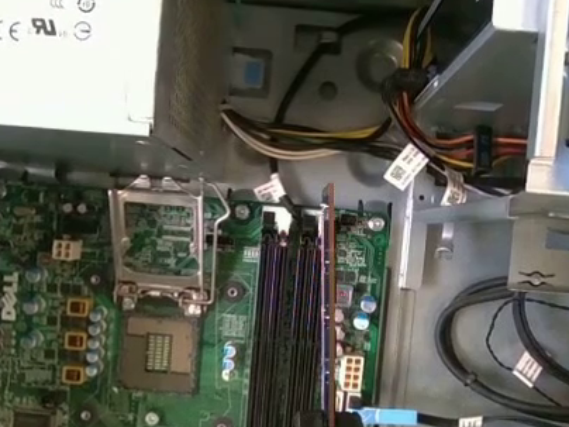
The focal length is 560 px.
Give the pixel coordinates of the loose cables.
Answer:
(527, 371)

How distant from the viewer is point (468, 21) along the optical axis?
0.184 m

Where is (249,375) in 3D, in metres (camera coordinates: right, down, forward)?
(-0.019, 0.089, 0.299)

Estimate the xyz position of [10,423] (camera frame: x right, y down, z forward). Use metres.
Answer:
(-0.152, 0.116, 0.301)

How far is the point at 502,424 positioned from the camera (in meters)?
0.306

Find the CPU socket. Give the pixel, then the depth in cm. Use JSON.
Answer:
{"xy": [157, 357], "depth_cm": 29.9}

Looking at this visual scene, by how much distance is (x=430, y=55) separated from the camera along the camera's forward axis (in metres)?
0.257

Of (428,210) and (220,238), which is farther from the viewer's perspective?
(220,238)

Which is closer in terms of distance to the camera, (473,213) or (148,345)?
(473,213)

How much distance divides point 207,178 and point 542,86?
0.166 m

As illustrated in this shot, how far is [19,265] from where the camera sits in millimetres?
303

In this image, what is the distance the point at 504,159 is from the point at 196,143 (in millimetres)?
163

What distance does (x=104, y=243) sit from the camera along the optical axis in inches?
11.90

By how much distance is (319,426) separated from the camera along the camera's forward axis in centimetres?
14.6

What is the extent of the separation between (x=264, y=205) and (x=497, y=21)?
0.550 ft

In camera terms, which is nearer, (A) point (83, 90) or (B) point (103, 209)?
(A) point (83, 90)

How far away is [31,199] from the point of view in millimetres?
304

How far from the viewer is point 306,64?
1.022 ft

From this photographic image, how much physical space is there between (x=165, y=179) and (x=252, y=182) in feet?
0.179

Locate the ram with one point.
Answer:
(327,307)
